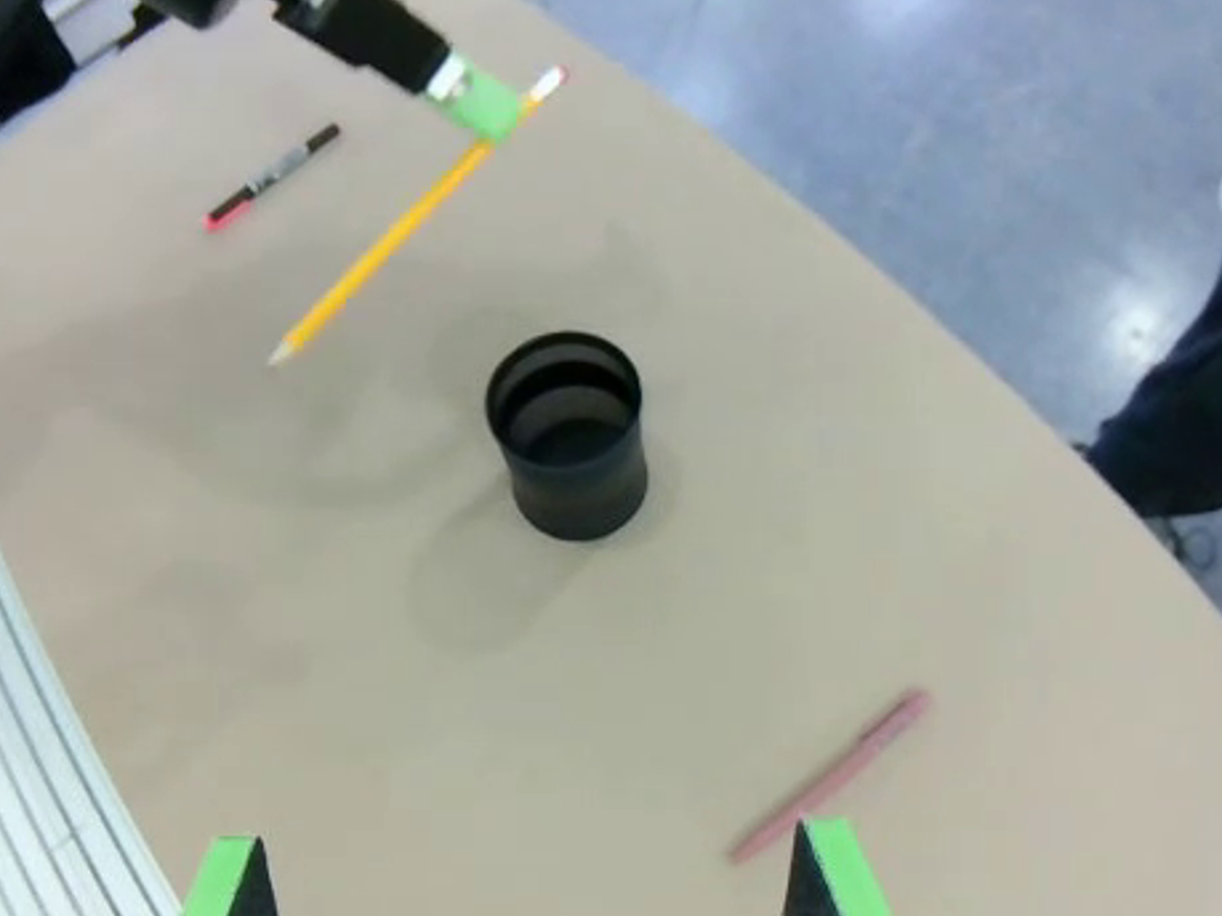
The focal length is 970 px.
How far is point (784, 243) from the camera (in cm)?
61.7
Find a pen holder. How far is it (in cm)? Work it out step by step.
Pixel: (565, 392)
Endpoints: (559, 333), (573, 538)
Apparent span = sqrt((573 - 559)^2 + (538 - 333)^2) = 205 px
Real span ≈ 11.6 cm
Depth = focal length * real span / apparent span = 970 * 11.6 / 205 = 54.9 cm
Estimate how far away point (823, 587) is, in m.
0.536
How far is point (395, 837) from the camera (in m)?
0.529
